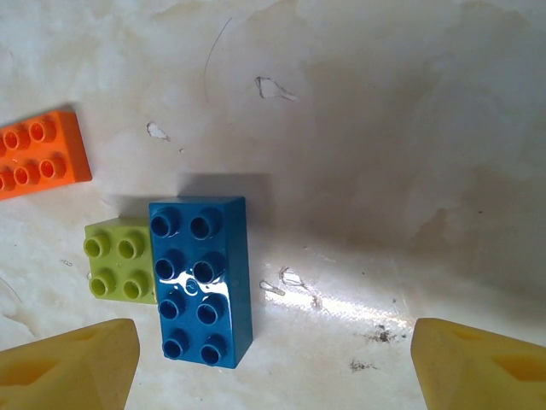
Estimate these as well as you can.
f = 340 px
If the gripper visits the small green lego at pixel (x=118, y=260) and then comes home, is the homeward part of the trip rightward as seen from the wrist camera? yes
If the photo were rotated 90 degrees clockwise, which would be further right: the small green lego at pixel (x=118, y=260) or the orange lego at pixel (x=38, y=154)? the orange lego
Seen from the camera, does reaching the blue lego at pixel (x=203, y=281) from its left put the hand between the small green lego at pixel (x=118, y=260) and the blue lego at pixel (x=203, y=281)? yes
